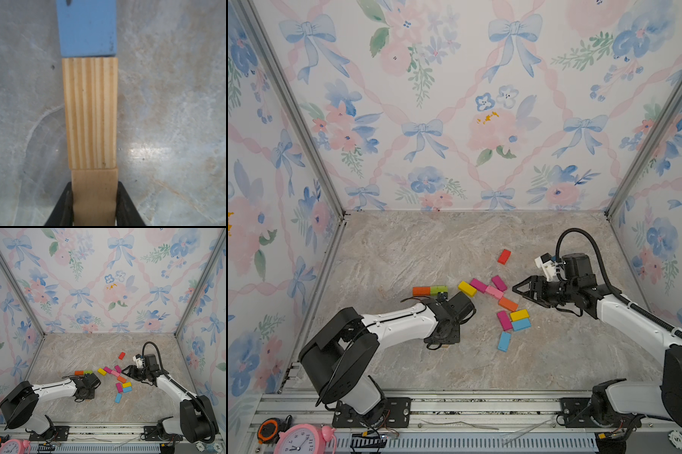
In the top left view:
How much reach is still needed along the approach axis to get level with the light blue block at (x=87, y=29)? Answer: ~0.7 cm
